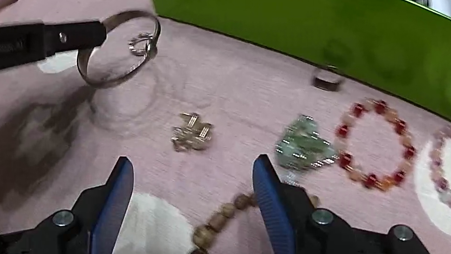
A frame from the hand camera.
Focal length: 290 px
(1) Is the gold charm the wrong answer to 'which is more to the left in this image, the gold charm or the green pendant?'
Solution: no
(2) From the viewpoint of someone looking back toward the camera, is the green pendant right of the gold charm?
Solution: no
